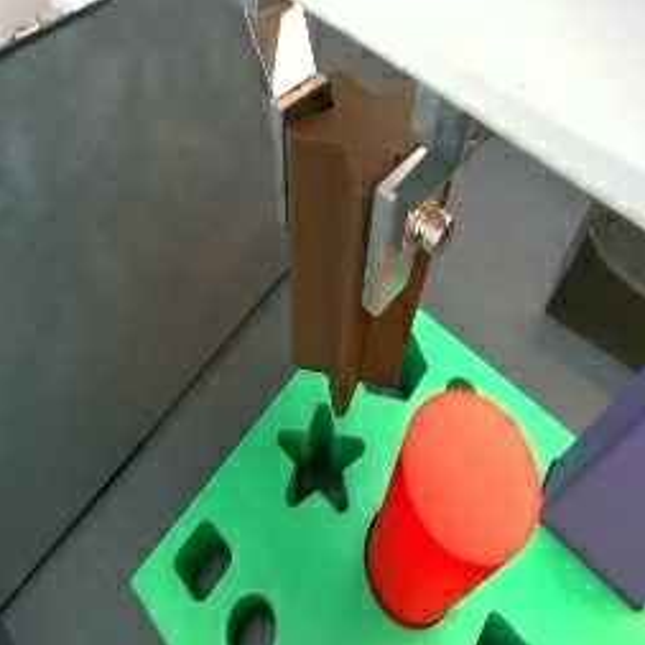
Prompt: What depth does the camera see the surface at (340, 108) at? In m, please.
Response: 0.137

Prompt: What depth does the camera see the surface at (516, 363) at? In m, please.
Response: 0.348

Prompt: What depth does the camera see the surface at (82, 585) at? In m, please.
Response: 0.257

